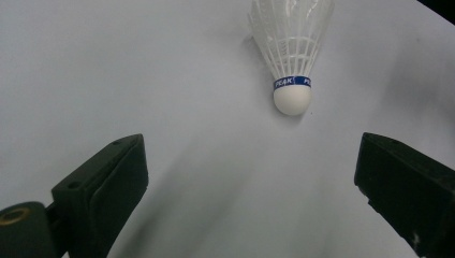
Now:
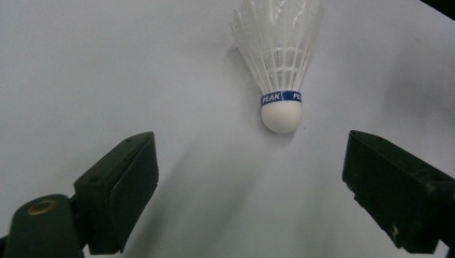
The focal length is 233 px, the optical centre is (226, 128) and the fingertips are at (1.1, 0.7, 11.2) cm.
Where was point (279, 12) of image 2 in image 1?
[295, 4]
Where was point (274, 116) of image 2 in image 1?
[285, 99]
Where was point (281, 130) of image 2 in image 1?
[291, 112]
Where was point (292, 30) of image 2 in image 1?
[306, 21]
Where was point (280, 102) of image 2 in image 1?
[292, 86]
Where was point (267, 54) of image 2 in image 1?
[282, 42]
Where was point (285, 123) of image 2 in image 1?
[295, 105]
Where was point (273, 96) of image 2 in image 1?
[285, 80]
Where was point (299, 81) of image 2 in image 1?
[309, 68]
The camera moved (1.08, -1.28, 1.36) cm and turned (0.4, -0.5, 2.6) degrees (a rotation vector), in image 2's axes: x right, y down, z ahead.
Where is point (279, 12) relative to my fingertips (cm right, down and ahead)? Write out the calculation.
Match in image 1: (295, 4)
Lens distortion: small
Corrected for the turn = (295, 4) rotated by (-0.4, 0.5, -2.6) degrees = (291, 3)
Disparity in x = 291 − 279 = 12 px
Pixels from centre = 291 − 226 = 65 px
Depth = (focal length × move right − pixels from centre × move ahead) ÷ disparity = (233 × 1.08 − 65 × 1.36) ÷ 12 = (251.64 − 88.4) ÷ 12 = 163.24 ÷ 12 = 13.6 cm
Right of the camera = (x − centre x) × depth ÷ focal length = (279 − 226) × 13.6 ÷ 233 = 3.1 cm
Down from the camera = (y − centre y) × depth ÷ focal length = (12 − 128) × 13.6 ÷ 233 = -6.8 cm
Offset = (right, down, depth) − fingertips = (3.1, -6.8, 13.6) − (1.1, 0.7, 11.2) = (2.0, -7.5, 2.4) cm
Between the fingers? no
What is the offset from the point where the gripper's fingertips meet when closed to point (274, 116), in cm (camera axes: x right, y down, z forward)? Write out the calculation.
Match in image 1: (285, 99)
Lens distortion: small
Corrected for the turn = (285, 99) rotated by (-0.4, 0.5, -2.6) degrees = (286, 98)
Disparity in y = 98 − 116 = -18 px
Pixels from centre = 98 − 128 = -30 px
Depth = (focal length × move down − pixels from centre × move ahead) ÷ disparity = (233 × (-1.28) − (-30) × 1.36) ÷ (-18) = (-298.24 − (-40.8)) ÷ (-18) = -257.44 ÷ (-18) = 14.3 cm
Right of the camera = (x − centre x) × depth ÷ focal length = (274 − 226) × 14.3 ÷ 233 = 2.9 cm
Down from the camera = (y − centre y) × depth ÷ focal length = (116 − 128) × 14.3 ÷ 233 = -0.7 cm
Offset = (right, down, depth) − fingertips = (2.9, -0.7, 14.3) − (1.1, 0.7, 11.2) = (1.8, -1.4, 3.1) cm
Between the fingers? no
